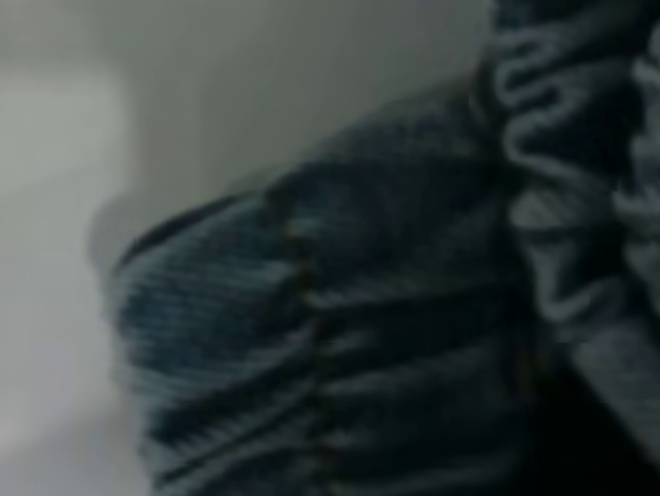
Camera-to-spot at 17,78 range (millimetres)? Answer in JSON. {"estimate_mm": 129}
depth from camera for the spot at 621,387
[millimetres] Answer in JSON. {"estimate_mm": 110}
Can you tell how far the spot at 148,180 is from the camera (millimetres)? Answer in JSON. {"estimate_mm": 133}
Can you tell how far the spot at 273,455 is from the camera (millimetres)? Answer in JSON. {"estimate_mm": 118}
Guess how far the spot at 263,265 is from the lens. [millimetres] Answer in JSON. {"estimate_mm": 116}
